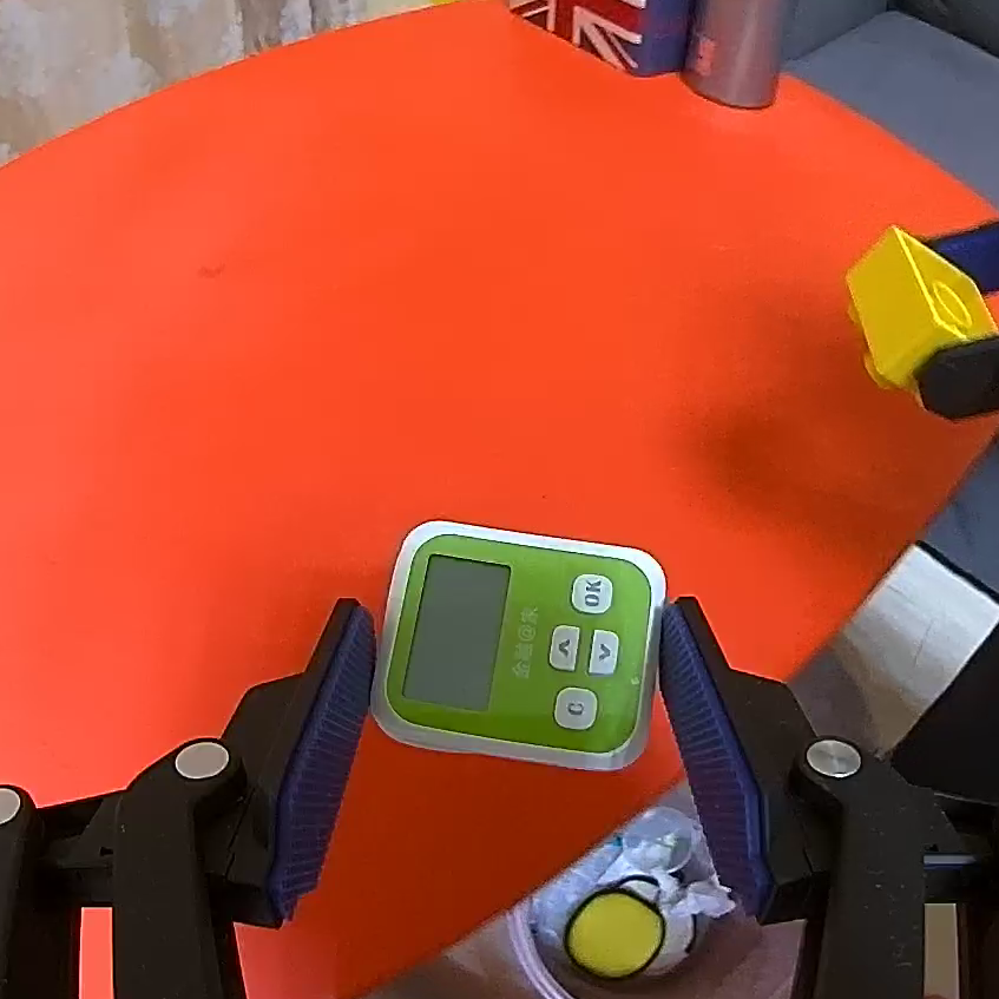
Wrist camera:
Q1. Which half of a mirrored copy of this photo contains the yellow block located at (912,306), right or left?
A1. Left

Q2. To wedge a folded napkin into the gap between the green timer and the yellow block located at (912,306), which side of the green timer should it go against, from the camera's view: left or right?
A2. Right

